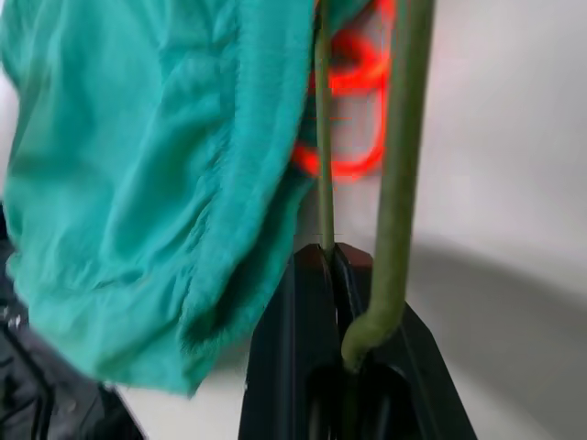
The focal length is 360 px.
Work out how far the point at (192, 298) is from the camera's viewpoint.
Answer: around 4.5 inches
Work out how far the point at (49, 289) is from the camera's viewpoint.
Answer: around 7.5 inches
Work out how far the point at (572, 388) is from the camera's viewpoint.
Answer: around 3.2 inches
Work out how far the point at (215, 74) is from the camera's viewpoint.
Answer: around 4.5 inches
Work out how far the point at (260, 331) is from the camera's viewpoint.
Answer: around 2.6 inches
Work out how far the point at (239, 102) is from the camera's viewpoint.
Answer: around 4.3 inches
